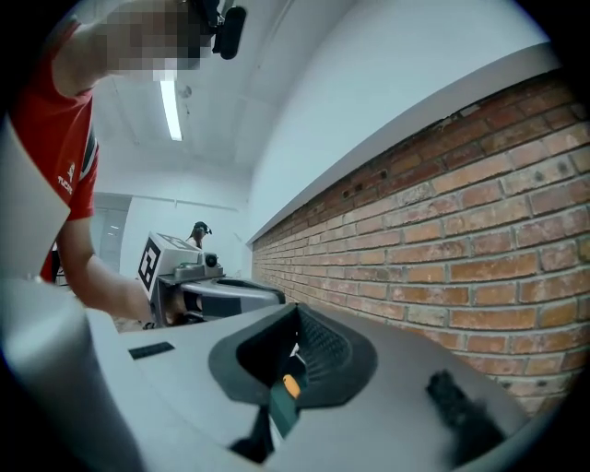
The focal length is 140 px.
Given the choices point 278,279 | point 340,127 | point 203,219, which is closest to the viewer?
point 340,127

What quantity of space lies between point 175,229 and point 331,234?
111.90 inches

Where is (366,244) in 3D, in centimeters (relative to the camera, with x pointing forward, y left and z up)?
(49.1, -26.4, -3.6)

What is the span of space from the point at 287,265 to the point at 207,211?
227.1 cm

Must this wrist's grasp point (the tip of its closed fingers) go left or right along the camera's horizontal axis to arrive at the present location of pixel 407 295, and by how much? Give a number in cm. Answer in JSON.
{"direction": "right", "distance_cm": 33.6}

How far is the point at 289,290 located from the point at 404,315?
2.754 feet

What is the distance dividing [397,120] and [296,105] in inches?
44.15

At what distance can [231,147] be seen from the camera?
2.297 metres

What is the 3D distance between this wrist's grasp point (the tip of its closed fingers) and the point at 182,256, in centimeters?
14.0

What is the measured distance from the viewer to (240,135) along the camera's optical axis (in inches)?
80.13

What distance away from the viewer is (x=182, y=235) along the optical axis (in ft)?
7.208

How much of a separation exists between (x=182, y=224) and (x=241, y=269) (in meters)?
1.444

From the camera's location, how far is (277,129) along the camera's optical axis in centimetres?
144.9

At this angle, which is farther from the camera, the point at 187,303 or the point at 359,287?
the point at 359,287

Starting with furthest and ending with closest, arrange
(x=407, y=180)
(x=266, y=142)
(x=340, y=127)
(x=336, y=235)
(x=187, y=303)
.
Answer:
(x=266, y=142) → (x=336, y=235) → (x=340, y=127) → (x=407, y=180) → (x=187, y=303)

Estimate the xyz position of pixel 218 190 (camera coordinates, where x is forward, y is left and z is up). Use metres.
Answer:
(2.635, 1.603, 0.936)

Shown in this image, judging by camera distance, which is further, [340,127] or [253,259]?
[253,259]

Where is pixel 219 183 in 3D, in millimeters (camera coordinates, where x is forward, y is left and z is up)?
(2653, 1606, 1086)

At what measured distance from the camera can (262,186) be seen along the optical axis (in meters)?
1.676

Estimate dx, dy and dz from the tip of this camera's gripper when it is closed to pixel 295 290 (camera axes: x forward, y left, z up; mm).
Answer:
(847, -5, -343)

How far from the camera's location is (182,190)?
2274mm

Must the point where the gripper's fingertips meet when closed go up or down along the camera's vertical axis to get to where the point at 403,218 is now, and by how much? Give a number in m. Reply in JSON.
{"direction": "up", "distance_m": 0.104}

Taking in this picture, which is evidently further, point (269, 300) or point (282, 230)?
point (282, 230)

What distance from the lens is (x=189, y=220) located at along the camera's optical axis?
2299mm

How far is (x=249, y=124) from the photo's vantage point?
184.9 centimetres

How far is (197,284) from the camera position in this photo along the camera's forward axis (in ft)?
0.400

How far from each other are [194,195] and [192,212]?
351 mm
